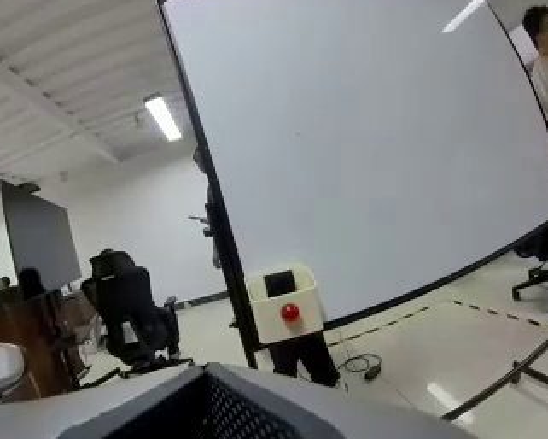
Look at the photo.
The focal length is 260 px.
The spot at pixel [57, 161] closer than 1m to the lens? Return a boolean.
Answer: False
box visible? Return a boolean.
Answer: True
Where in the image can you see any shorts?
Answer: I can't spot any shorts.
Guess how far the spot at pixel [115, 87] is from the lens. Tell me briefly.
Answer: It's 2.27m away.
